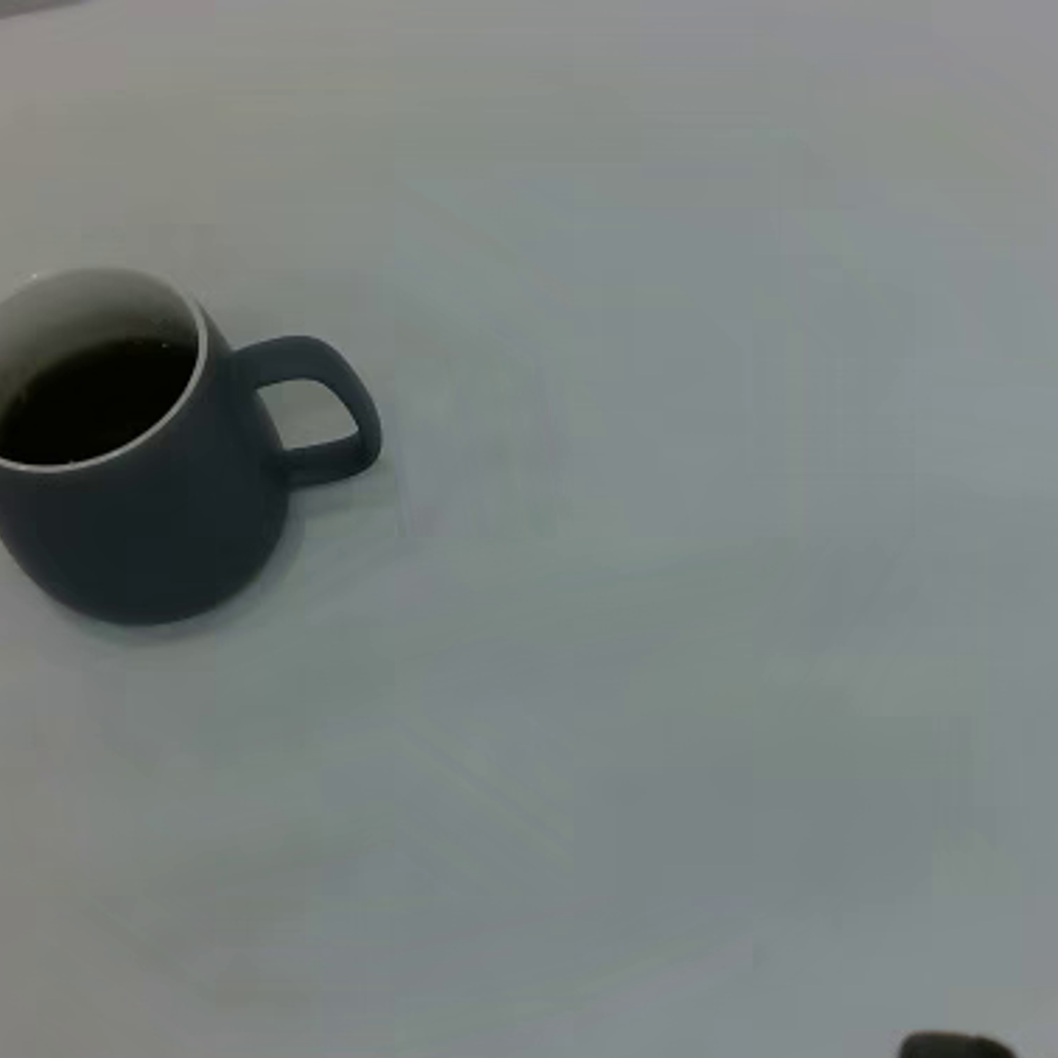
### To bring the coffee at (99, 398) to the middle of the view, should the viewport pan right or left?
Left

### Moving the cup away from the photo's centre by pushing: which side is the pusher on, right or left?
Right

